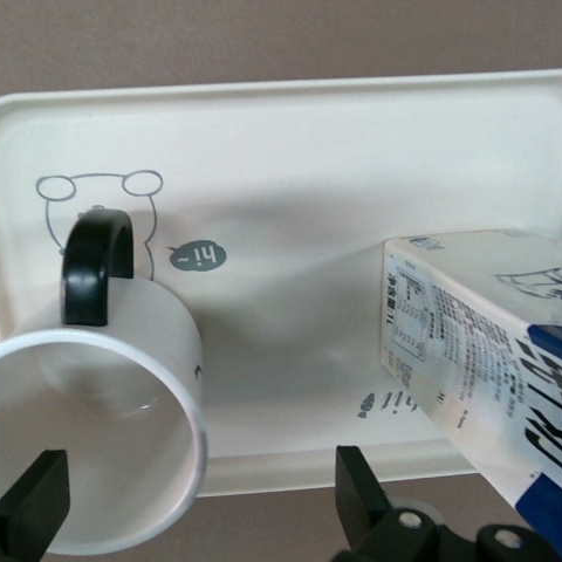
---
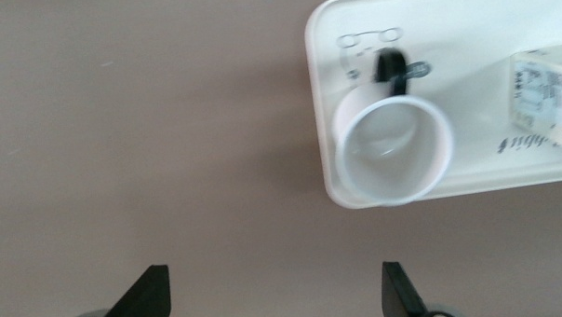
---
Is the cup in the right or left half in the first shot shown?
left
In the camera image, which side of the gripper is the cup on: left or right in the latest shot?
right
